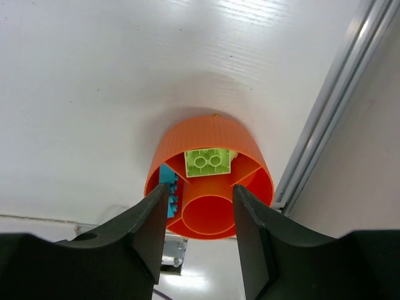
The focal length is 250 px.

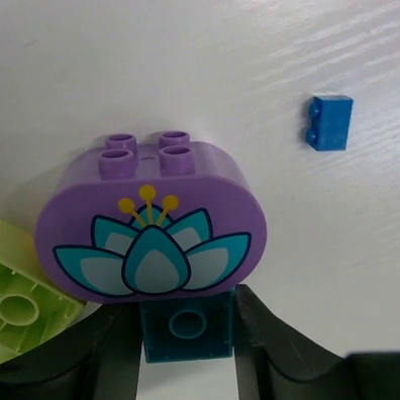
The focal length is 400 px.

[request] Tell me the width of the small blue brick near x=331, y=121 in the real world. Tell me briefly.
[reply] 13mm, roughly.
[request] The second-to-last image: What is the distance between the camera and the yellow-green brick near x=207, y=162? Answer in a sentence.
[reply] The yellow-green brick near x=207, y=162 sits about 259mm away.
